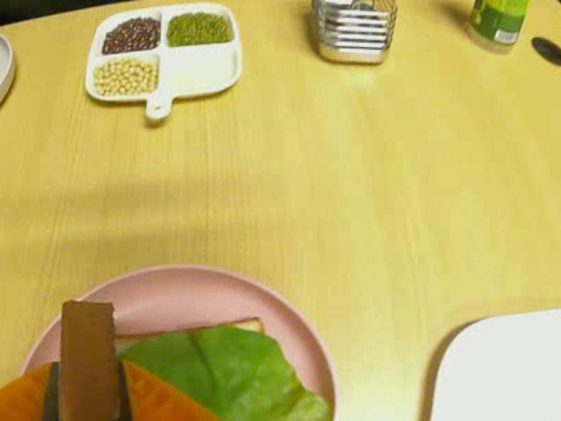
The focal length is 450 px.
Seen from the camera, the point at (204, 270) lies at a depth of twenty-nine centimetres.
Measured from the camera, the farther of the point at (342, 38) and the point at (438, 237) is the point at (342, 38).
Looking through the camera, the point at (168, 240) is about thirty-four centimetres away.
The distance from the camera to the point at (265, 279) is thirty-two centimetres.
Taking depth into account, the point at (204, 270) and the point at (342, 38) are twenty-eight centimetres apart.
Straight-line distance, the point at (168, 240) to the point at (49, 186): thirteen centimetres.
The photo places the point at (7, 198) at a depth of thirty-five centimetres.
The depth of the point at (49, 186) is thirty-six centimetres.
